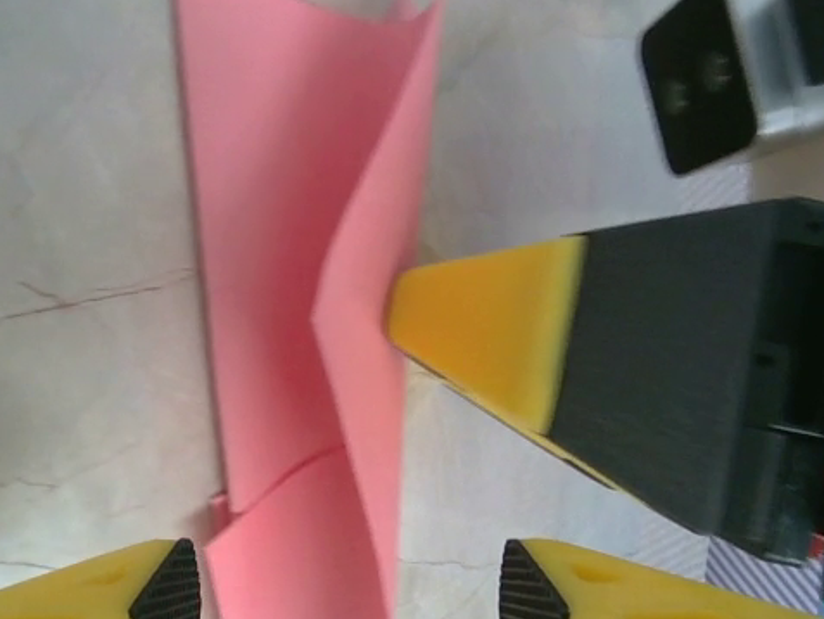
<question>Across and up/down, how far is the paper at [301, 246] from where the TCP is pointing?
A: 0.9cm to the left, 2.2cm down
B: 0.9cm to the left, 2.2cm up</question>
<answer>B</answer>
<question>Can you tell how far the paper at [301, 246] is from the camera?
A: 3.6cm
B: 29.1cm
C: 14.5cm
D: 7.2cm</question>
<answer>C</answer>
